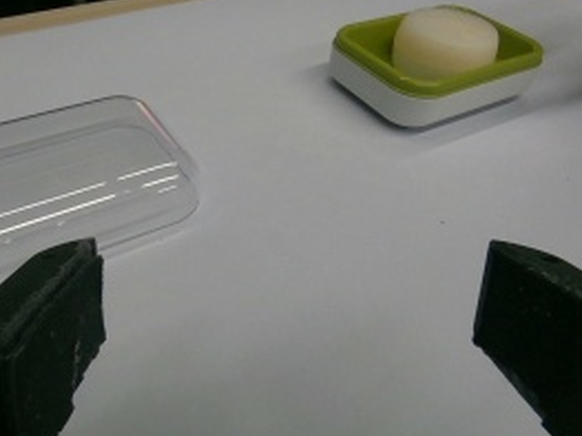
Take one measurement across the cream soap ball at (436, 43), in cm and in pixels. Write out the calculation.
Physical size ≈ 6.5 cm
Opposite edges: (395, 43), (496, 43)
Size in the image = 496 − 395 = 101 px
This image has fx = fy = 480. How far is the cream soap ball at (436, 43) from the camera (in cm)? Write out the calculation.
Distance = focal length × physical size ÷ size in the image = 480 × 6.5 ÷ 101 = 30.9 cm
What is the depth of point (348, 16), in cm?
43.8
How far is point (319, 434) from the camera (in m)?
0.178
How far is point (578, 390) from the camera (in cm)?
7.4
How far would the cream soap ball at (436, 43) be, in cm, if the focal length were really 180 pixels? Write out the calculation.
Distance = focal length × physical size ÷ size in the image = 180 × 6.5 ÷ 101 = 11.6 cm
